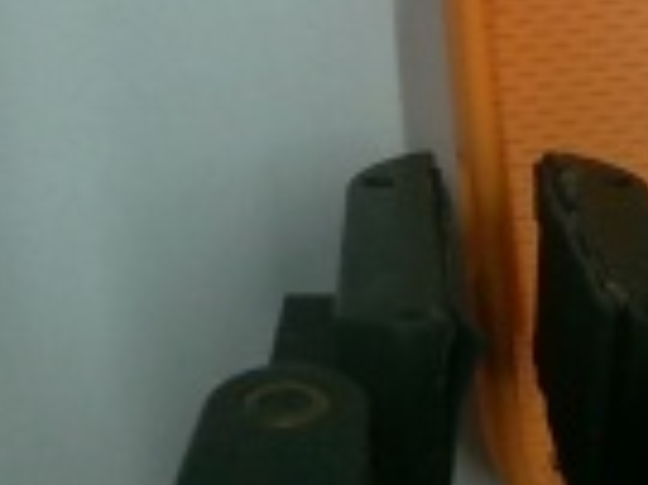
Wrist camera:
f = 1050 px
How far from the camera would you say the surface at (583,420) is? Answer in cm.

8.1 centimetres.

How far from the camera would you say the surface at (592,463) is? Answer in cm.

7.8 centimetres.

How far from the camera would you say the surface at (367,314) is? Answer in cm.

7.5 centimetres.

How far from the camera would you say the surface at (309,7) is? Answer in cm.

11.5 centimetres.

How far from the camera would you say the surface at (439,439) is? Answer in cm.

7.4 centimetres.

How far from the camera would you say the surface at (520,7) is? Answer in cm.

11.5 centimetres.

